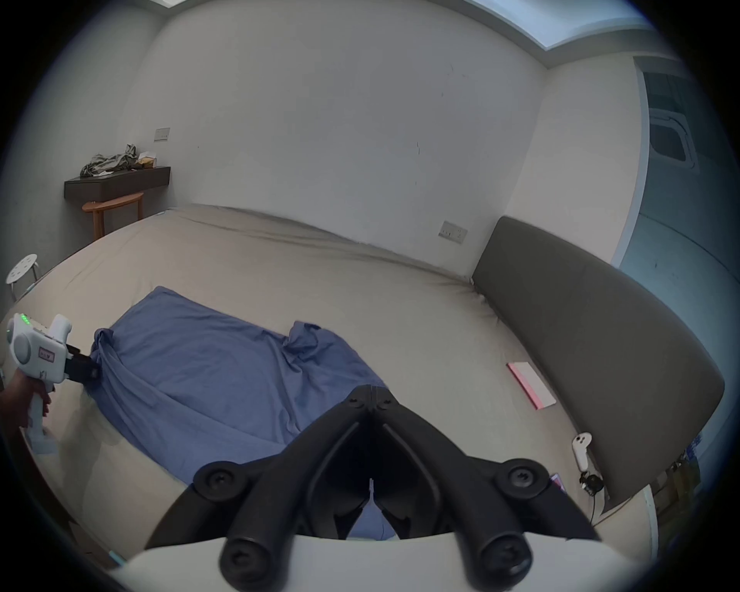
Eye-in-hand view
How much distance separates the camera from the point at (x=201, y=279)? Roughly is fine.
about 52 cm

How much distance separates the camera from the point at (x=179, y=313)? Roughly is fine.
about 39 cm

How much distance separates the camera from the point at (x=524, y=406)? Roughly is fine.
about 49 cm

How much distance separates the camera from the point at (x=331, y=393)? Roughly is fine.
about 38 cm

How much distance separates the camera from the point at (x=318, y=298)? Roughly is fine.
about 65 cm

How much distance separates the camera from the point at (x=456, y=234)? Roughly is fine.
about 128 cm

